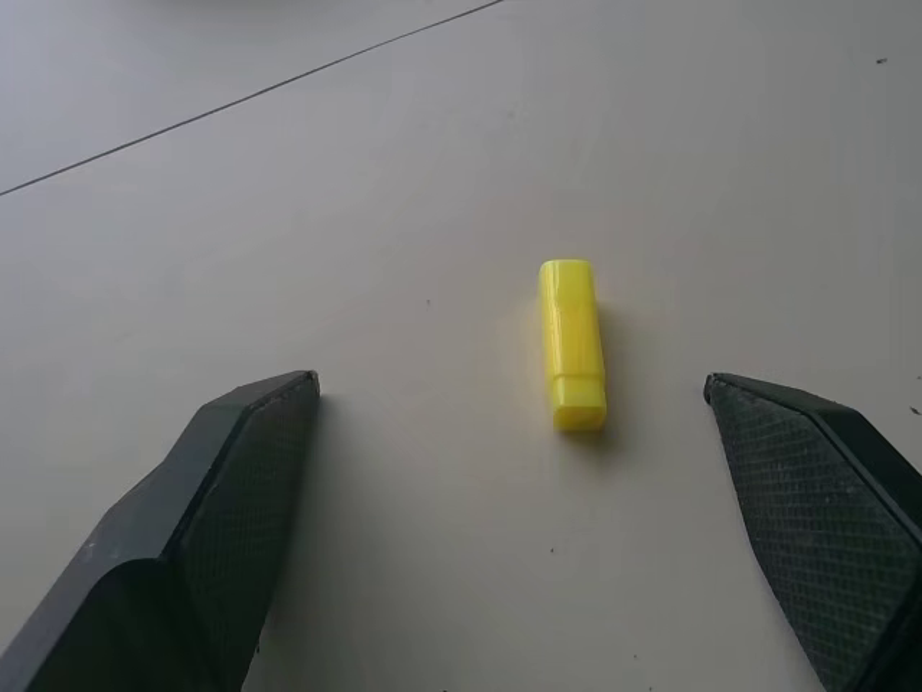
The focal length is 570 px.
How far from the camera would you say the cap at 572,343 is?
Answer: ~9.5 centimeters
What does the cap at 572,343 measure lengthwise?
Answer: ~3.1 centimeters
